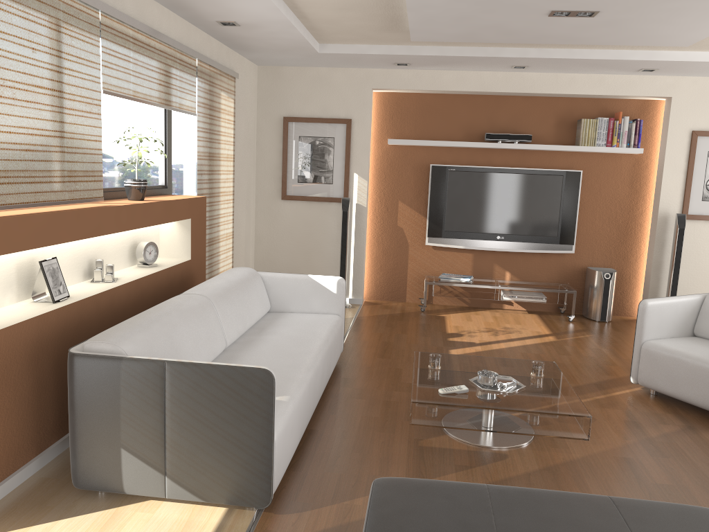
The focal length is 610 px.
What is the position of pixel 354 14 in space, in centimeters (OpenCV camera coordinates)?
(0, -185, 454)

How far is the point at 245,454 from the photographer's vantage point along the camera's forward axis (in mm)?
2528

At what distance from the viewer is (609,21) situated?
4104mm

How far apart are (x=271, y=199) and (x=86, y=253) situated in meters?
3.17

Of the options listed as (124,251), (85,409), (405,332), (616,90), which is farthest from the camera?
(616,90)

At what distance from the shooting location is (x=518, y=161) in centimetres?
660

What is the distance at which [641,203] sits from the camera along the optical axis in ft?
21.4

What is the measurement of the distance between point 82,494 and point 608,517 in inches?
85.1

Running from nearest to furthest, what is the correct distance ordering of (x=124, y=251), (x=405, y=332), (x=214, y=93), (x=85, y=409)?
(x=85, y=409) → (x=124, y=251) → (x=214, y=93) → (x=405, y=332)

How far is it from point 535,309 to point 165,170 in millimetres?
4197

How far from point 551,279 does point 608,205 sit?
984 mm

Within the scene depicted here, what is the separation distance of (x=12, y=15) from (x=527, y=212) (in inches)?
203

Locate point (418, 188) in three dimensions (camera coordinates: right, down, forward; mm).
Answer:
(706, -859, 6772)

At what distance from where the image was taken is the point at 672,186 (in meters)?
6.23

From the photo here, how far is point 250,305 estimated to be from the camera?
13.8 ft

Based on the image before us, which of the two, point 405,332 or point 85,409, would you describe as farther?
point 405,332

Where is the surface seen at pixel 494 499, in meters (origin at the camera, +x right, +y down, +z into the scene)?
(0.49, 0.82, 2.14)

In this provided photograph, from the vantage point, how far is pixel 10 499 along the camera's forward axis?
8.66ft

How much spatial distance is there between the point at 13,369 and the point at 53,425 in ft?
1.54

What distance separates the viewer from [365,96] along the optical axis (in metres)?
6.45

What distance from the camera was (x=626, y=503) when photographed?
217cm

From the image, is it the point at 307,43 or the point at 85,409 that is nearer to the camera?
the point at 85,409
